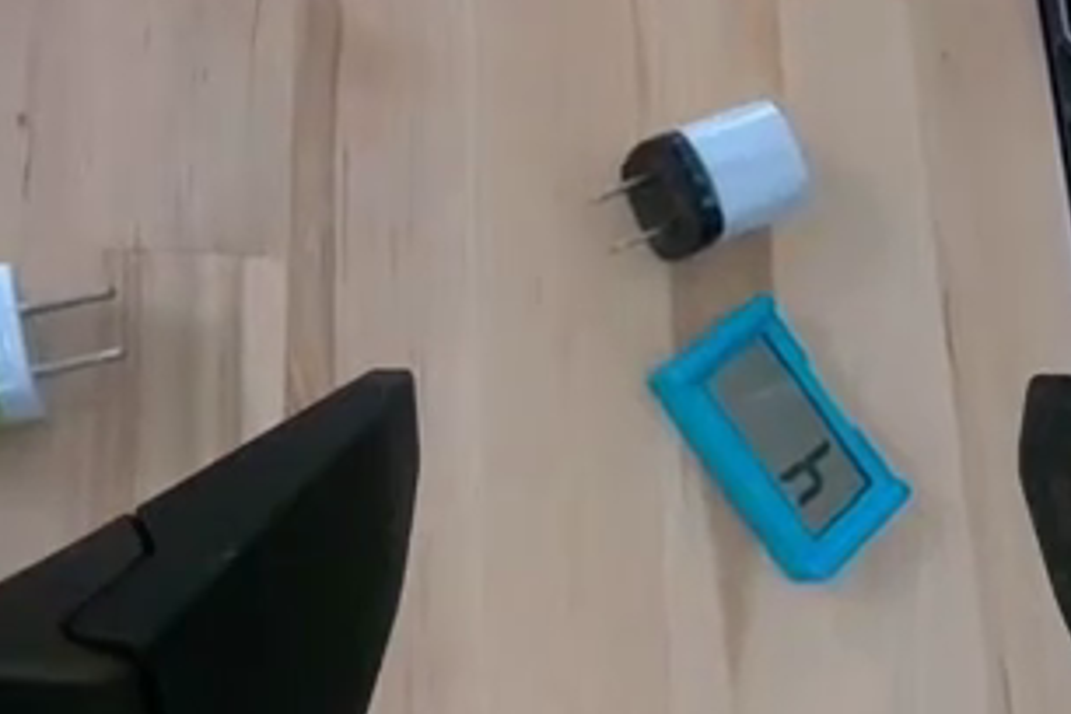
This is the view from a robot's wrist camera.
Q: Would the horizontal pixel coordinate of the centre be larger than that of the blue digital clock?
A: No
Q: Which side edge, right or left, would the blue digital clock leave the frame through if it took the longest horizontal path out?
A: Left
